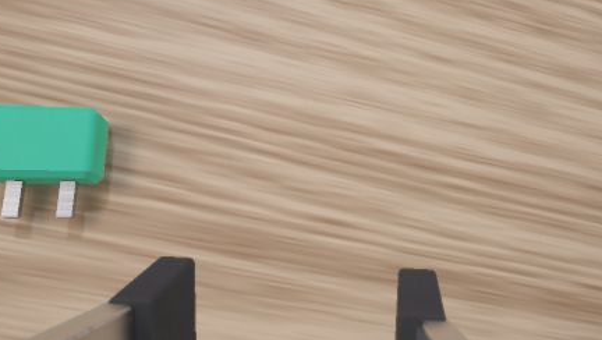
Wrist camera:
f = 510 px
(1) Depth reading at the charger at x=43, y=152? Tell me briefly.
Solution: Estimated at 245 millimetres.
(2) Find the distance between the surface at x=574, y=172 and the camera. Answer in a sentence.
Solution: That's 285 millimetres.
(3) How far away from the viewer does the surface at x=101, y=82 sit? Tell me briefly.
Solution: Maybe 276 millimetres.
